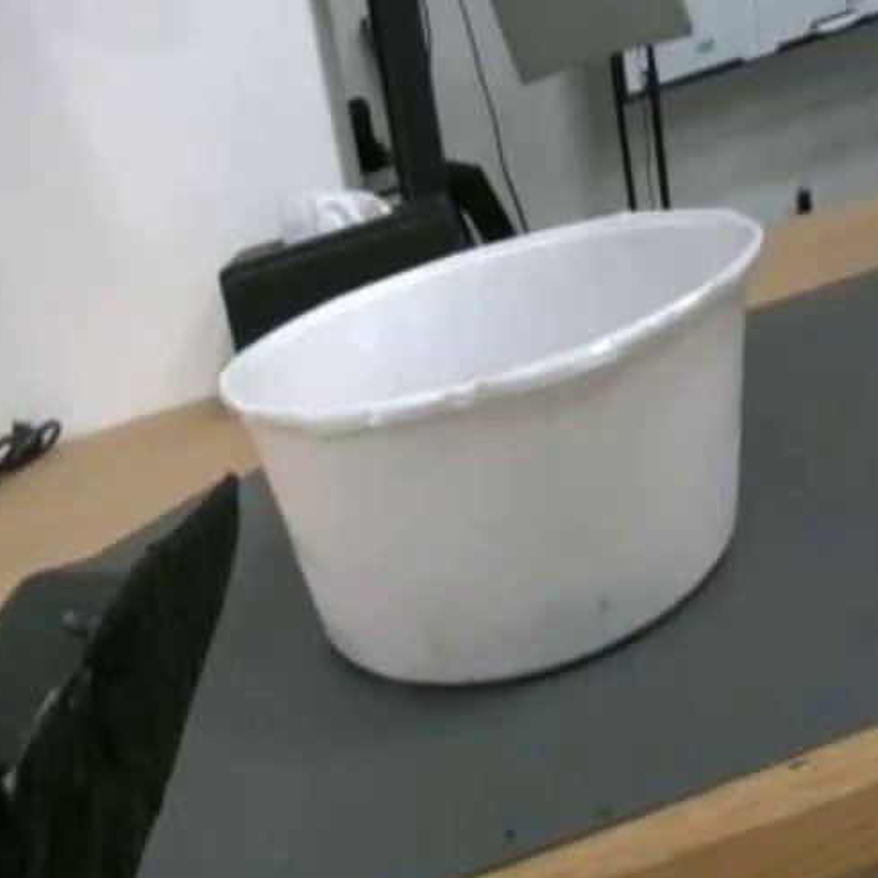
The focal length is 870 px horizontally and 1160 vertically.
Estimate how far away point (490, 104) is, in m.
2.895
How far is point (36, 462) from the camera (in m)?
0.800
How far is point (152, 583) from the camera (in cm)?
10.4
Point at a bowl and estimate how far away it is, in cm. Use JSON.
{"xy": [503, 442], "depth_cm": 28.1}
